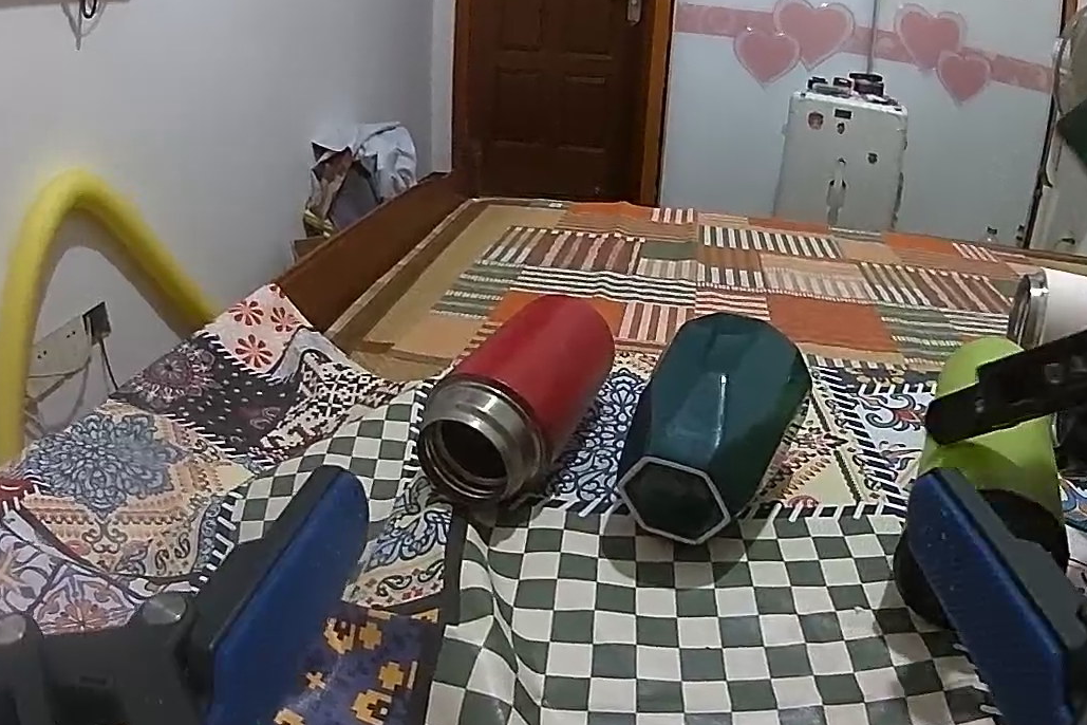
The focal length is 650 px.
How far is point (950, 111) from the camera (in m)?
2.04
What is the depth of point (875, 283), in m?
1.08
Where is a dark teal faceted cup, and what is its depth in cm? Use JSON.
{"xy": [712, 430], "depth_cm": 23.2}
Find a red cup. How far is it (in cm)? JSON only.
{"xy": [522, 409], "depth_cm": 25.0}
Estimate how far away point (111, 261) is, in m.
0.94
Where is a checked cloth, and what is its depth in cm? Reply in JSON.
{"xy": [691, 716], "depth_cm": 16.7}
